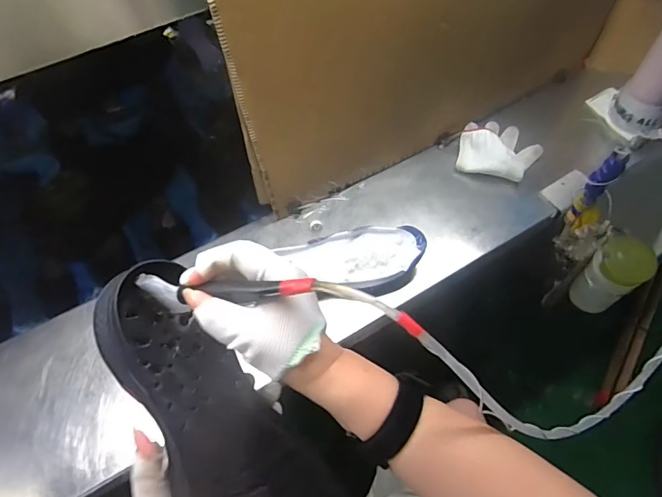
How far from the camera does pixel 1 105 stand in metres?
0.99

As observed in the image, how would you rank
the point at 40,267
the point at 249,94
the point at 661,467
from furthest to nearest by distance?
1. the point at 661,467
2. the point at 40,267
3. the point at 249,94

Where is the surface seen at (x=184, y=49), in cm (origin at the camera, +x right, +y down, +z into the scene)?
(-31.0, -42.1, 91.4)

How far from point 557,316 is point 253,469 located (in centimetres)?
95.7

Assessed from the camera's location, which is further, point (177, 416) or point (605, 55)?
point (605, 55)

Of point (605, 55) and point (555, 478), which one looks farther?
point (605, 55)

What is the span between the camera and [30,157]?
802mm

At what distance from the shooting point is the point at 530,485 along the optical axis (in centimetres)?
27.9

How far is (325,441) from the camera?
0.40m

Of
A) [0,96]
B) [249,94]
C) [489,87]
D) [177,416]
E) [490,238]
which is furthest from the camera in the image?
[0,96]

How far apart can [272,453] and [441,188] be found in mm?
484

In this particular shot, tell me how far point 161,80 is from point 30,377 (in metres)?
0.65

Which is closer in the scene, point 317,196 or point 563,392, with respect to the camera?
point 317,196

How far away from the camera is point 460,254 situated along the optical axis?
0.65 meters

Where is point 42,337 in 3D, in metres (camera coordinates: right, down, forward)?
(-0.392, 0.120, 0.586)

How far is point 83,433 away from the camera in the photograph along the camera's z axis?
52.6 centimetres

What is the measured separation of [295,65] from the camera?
0.52m

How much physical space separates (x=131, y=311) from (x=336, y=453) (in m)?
0.22

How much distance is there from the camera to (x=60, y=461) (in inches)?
20.08

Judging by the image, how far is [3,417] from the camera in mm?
536

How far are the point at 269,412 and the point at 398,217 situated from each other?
1.250 ft

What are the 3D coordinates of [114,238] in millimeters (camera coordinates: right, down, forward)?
(-378, -17, 752)

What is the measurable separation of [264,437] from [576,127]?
0.77 m
